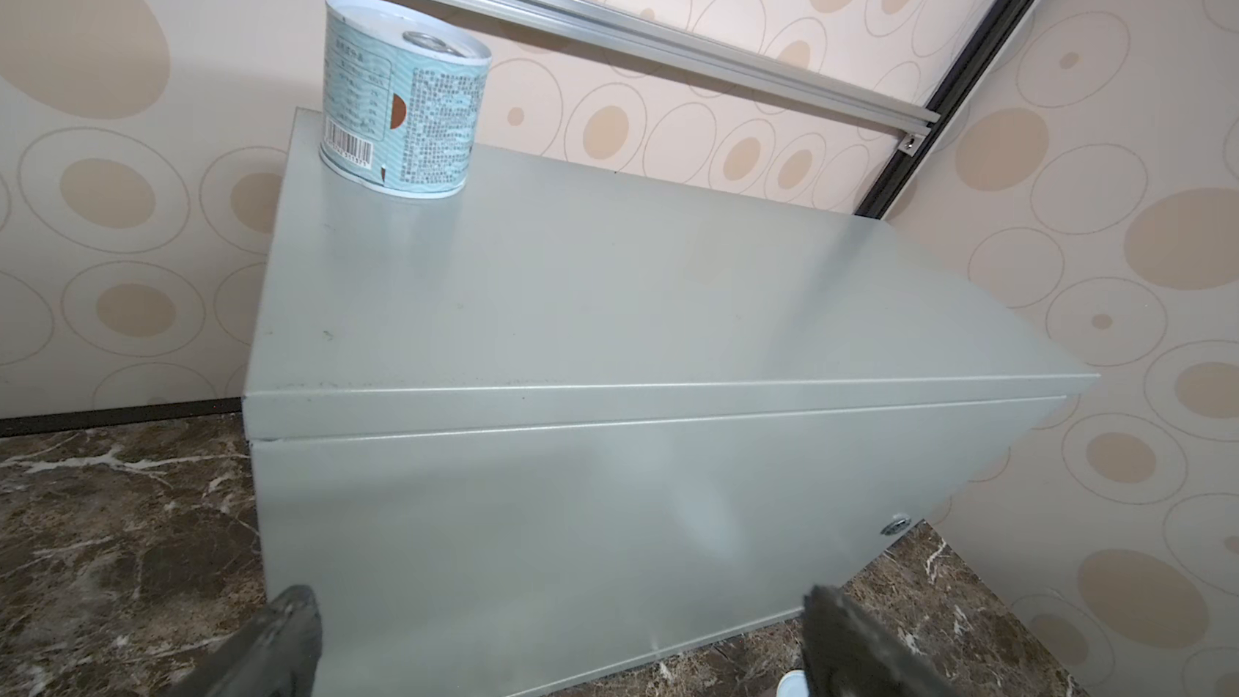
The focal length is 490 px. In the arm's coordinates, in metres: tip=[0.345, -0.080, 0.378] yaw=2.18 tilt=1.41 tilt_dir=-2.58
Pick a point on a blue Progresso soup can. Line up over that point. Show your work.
Blue Progresso soup can: at (404, 64)
Going straight down, the gripper lands at: (531, 665)
Offset right in the picture: about -0.076 m
Offset up in the picture: about 0.179 m
Picture right, in the arm's axes = (cos(yaw), sin(yaw)) = (cos(2.18), sin(2.18)) = (-0.572, 0.820)
Picture up, in the arm's axes = (-sin(yaw), cos(yaw)) = (-0.820, -0.572)
Move = offset right * picture right + offset up * picture up = -0.076 * (-0.572, 0.820) + 0.179 * (-0.820, -0.572) = (-0.103, -0.165) m
Goal = tip + move = (0.345, -0.080) + (-0.103, -0.165) = (0.242, -0.245) m
Distance to move = sqrt((-0.103)^2 + (-0.165)^2) = 0.195 m
Lined up before the move (within 0.02 m)? 0.195 >= 0.02, so no
